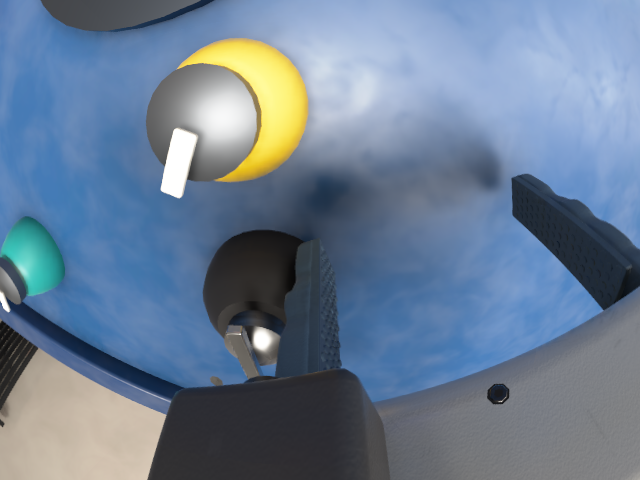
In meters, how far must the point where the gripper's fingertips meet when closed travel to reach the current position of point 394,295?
0.07

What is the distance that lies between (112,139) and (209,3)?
0.09 metres

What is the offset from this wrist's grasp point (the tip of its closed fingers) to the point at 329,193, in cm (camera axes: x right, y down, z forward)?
(0.1, -3.1, 0.8)

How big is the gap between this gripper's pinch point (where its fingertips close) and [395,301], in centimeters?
7.3

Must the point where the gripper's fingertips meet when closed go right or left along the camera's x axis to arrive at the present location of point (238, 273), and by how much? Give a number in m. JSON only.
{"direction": "left", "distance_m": 0.043}

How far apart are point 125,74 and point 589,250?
0.22 m

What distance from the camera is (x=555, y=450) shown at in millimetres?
25

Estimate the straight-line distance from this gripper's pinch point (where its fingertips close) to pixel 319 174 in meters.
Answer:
0.04

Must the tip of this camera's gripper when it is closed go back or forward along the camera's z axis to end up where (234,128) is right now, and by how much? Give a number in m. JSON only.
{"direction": "back", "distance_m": 0.056}

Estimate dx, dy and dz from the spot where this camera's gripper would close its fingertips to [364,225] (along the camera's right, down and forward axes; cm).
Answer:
(2.0, -1.5, 1.8)

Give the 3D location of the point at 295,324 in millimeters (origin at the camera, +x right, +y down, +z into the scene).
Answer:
(-8, 27, 89)

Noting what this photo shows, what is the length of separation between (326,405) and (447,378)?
0.878ft

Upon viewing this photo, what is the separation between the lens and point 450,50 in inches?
4.17

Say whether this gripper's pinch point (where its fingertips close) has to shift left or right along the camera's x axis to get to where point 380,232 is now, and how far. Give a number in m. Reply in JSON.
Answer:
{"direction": "right", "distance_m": 0.029}

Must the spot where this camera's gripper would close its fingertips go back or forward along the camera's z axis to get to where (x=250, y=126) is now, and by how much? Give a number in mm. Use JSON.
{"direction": "back", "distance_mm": 55}

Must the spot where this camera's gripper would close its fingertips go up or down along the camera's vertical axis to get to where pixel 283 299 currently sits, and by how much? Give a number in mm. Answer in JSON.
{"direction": "down", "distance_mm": 21}

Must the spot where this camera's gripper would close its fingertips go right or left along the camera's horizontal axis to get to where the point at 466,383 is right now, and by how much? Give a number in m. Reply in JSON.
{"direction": "right", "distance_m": 0.023}

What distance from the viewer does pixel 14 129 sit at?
0.11 m

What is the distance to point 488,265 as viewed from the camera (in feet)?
0.55

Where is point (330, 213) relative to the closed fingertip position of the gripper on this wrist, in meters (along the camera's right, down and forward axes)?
(0.001, -0.021, 0.014)
